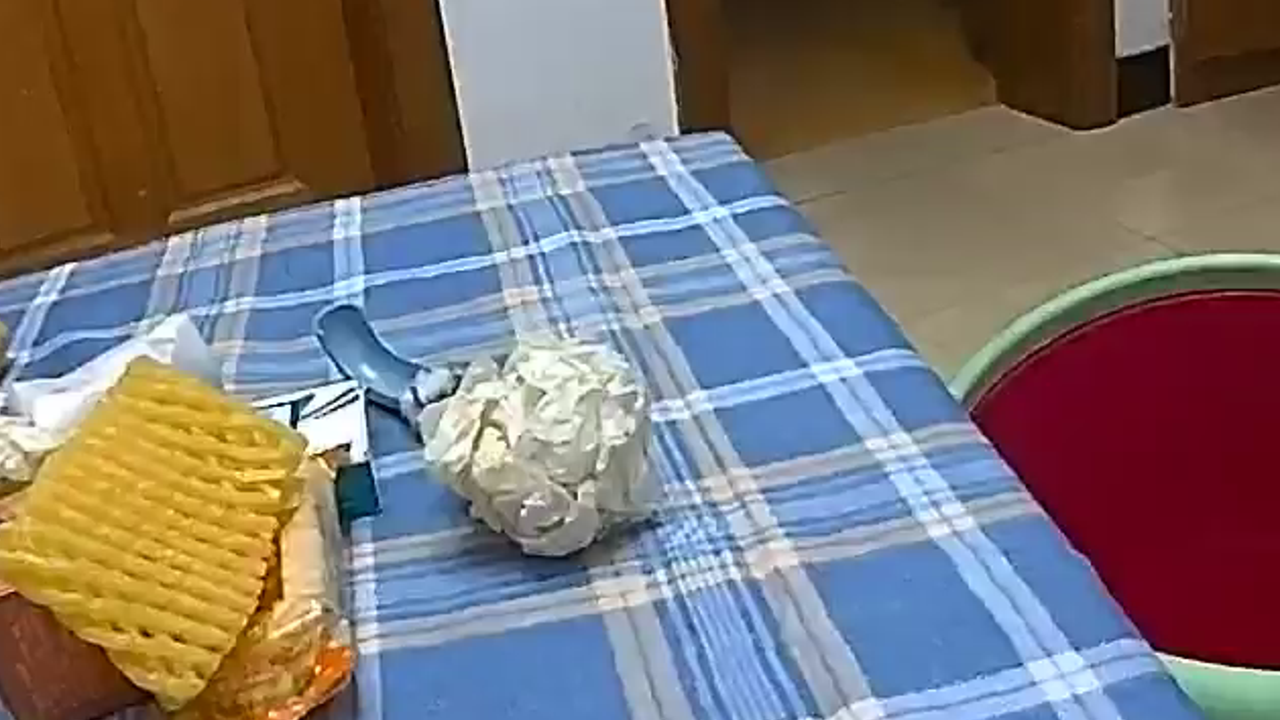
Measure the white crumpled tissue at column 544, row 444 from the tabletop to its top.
4.7 cm

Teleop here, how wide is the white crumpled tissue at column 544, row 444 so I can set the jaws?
5.3 cm

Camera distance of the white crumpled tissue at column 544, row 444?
29.8 cm

